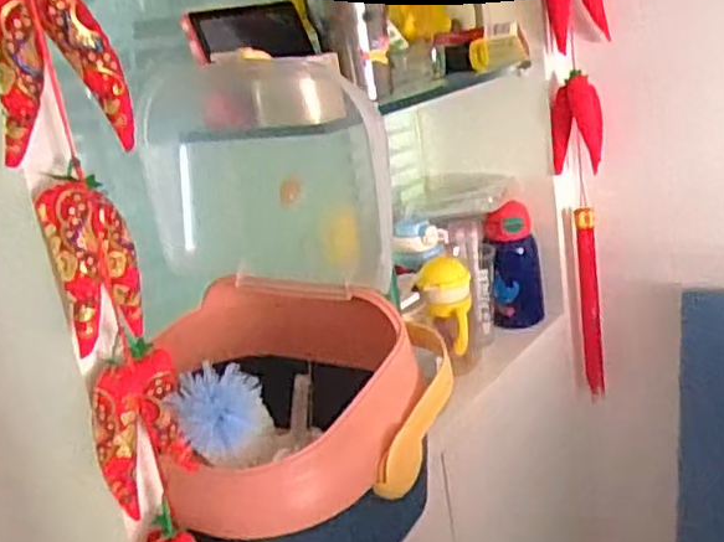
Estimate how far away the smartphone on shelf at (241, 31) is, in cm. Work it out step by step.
Endpoints: (191, 39), (306, 28)
Physical span ≈ 12.7 cm
Span in pixels = √((306 − 191)² + (39 − 28)²) = 116 px
Focal length ≈ 770 px
Distance = focal length × physical span / span in pixels = 770 × 12.7 / 116 = 84.3 cm
